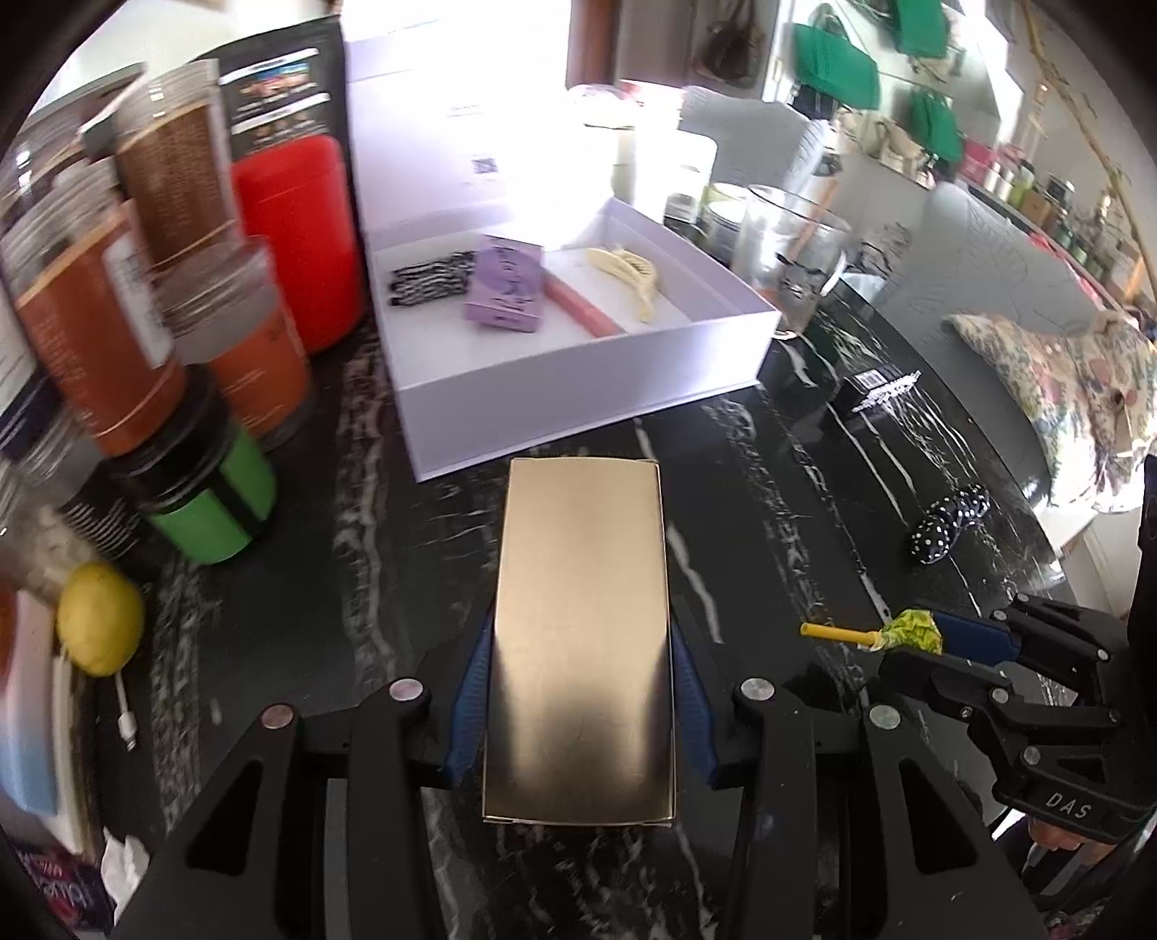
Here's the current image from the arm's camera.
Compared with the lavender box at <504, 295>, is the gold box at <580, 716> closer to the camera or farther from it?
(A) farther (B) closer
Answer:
(B)
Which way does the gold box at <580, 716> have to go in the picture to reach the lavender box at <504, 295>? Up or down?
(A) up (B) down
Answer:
(A)
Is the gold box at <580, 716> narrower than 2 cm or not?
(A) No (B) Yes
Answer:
(A)
